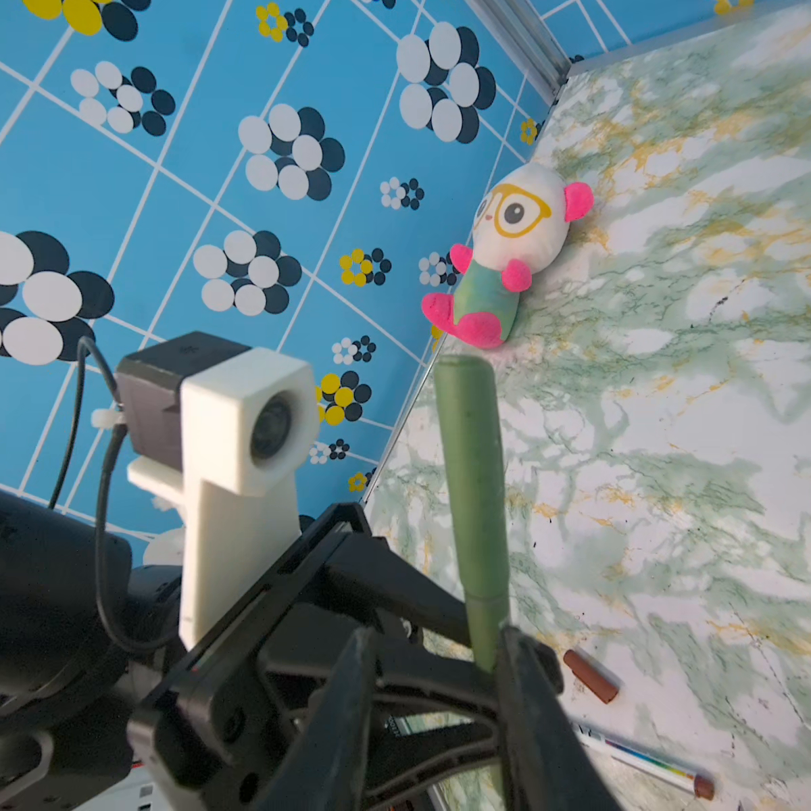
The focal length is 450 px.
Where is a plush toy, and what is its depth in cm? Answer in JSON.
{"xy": [528, 212], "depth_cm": 45.4}
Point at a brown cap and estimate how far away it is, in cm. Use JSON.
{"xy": [595, 677], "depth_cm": 32.1}
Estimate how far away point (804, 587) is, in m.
0.260
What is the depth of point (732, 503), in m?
0.299
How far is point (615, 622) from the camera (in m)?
0.331
